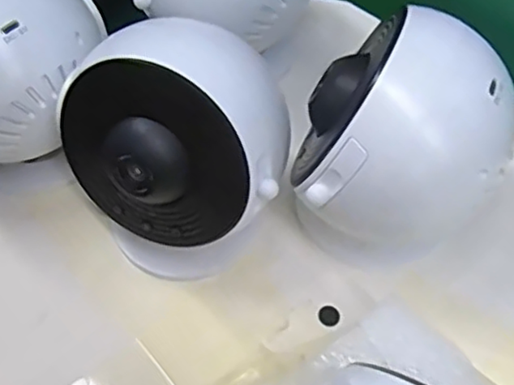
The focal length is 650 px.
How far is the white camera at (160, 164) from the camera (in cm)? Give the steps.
Endpoints: (173, 16), (175, 280)
True size ≈ 12.8 cm
Size in pixels = √((175 − 173)² + (280 − 16)²) = 264 px
Depth = focal length × true size ÷ size in pixels = 650 × 12.8 ÷ 264 = 31.5 cm
